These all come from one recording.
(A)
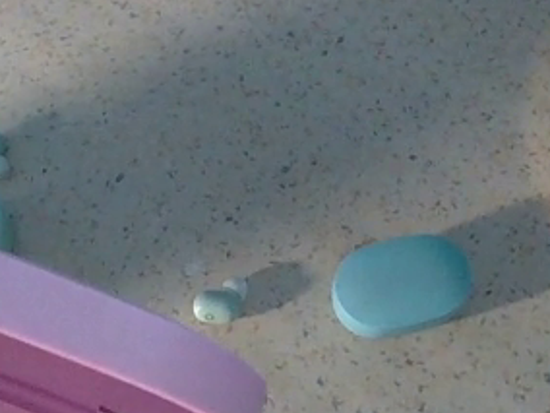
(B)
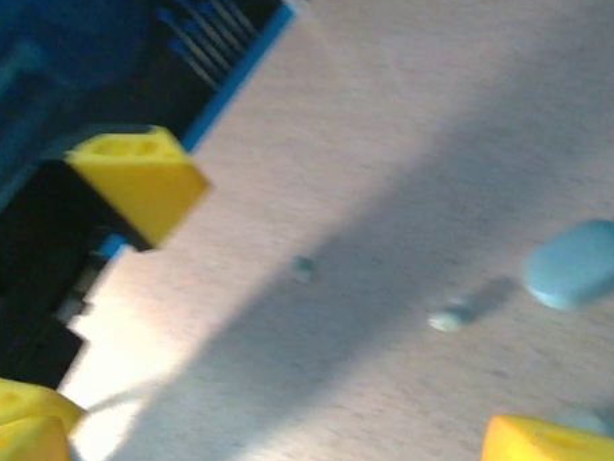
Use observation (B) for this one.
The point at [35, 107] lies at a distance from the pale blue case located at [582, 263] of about 63.9cm.
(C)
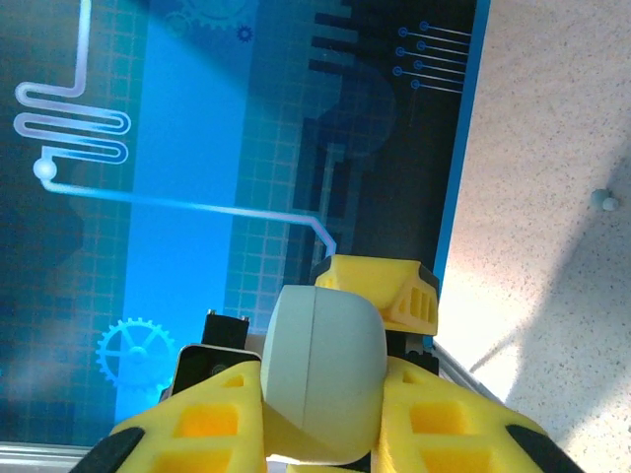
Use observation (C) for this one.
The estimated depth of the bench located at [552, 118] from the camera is 47.1cm.
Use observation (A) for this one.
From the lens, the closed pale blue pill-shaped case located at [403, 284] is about 34.2cm away.
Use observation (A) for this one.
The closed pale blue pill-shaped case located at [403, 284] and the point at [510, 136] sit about 11.1cm from each other.
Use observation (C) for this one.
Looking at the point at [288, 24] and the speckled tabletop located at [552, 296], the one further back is the point at [288, 24].
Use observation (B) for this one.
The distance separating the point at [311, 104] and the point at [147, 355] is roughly 33.5cm.
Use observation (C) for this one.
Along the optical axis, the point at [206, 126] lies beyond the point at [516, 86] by 15.7cm.
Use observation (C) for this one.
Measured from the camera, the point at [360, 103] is 74.0cm away.
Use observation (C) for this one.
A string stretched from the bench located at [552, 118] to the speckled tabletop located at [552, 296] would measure 21.8cm.
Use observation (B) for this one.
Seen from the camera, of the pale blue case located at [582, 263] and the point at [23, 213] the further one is the pale blue case located at [582, 263].
